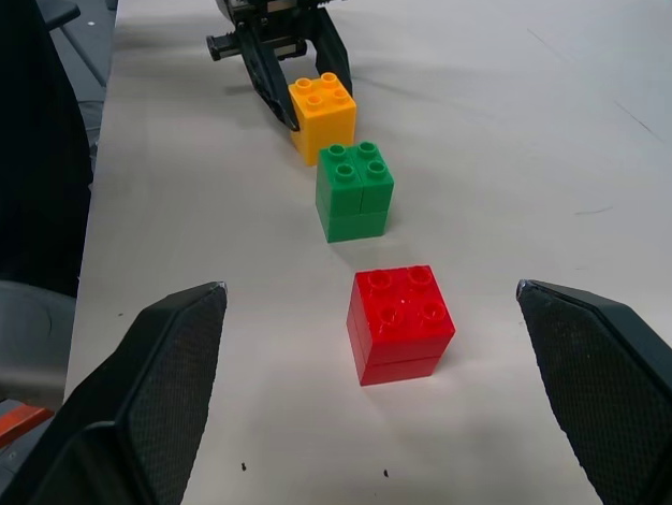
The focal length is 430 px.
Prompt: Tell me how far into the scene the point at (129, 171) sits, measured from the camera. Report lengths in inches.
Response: 9.5 in

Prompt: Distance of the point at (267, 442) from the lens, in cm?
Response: 15.5 cm

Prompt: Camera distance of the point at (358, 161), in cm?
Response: 20.6 cm

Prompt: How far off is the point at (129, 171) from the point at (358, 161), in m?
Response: 0.135 m

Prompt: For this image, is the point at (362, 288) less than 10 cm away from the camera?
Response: no

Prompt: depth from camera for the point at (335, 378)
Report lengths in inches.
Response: 6.8 in

